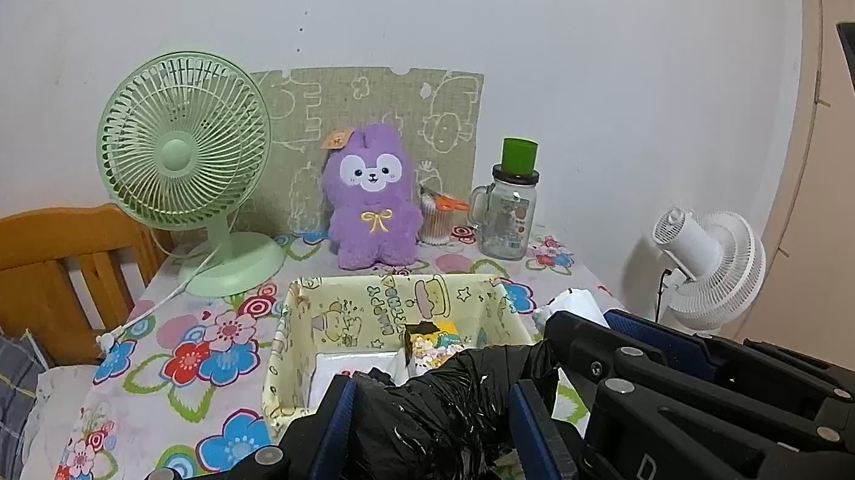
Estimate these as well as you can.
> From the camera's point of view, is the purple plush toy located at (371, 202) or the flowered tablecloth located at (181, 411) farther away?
The purple plush toy, by depth.
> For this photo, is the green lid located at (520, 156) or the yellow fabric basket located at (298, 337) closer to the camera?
I'd say the yellow fabric basket.
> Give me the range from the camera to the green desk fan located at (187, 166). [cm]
Approximately 32.5 cm.
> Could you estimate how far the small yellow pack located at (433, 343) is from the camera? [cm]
About 33.1 cm.
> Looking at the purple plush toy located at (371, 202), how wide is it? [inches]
Probably around 5.1 in.
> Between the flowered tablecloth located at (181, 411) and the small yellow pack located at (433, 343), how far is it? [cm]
Somewhere around 25.9 cm.
